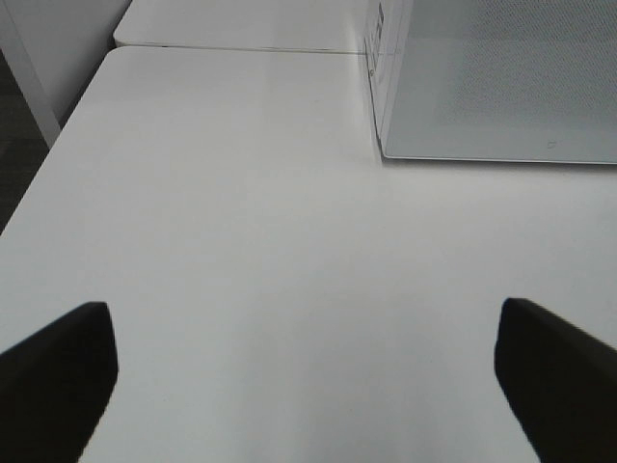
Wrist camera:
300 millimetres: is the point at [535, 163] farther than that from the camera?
yes
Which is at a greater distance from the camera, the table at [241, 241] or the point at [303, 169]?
point at [303, 169]
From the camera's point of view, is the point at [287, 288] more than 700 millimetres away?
no
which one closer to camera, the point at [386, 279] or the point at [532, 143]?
point at [386, 279]
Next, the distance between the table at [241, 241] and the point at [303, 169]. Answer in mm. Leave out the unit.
112
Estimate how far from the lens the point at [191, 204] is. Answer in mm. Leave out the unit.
455
